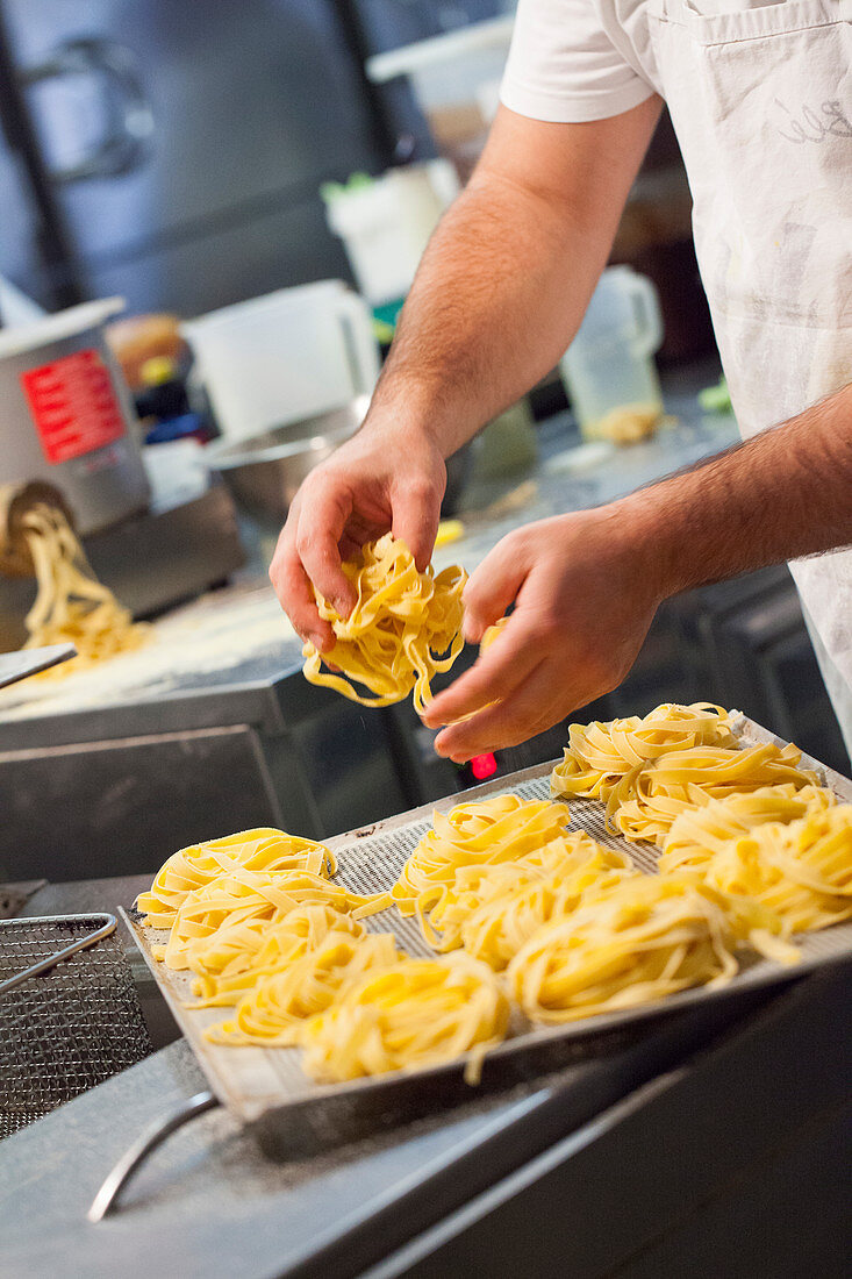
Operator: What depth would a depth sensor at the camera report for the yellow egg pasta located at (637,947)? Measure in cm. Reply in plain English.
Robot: 93.6 centimetres or so.
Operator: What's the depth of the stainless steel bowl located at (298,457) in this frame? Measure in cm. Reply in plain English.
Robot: The camera is 172.1 centimetres from the stainless steel bowl located at (298,457).
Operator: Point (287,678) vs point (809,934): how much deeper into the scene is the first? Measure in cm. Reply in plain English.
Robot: Just about 51.8 centimetres.
